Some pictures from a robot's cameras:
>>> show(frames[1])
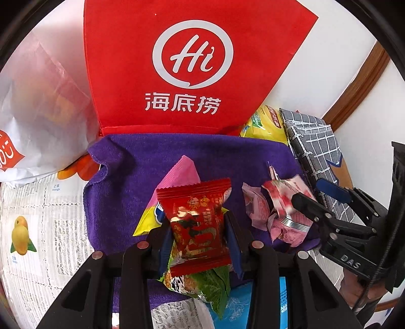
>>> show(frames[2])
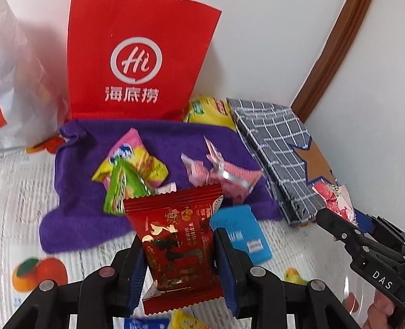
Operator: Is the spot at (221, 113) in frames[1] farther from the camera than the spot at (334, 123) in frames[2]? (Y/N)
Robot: N.
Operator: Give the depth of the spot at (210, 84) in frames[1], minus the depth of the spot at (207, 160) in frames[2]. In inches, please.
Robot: -9.5
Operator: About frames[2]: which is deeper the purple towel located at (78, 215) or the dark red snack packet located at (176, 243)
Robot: purple towel
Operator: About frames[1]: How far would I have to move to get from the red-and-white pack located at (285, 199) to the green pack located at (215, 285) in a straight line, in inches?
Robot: 5.5
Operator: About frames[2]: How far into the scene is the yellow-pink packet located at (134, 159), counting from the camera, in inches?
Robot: 10.4
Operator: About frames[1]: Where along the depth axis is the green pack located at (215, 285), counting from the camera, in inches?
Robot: 4.1
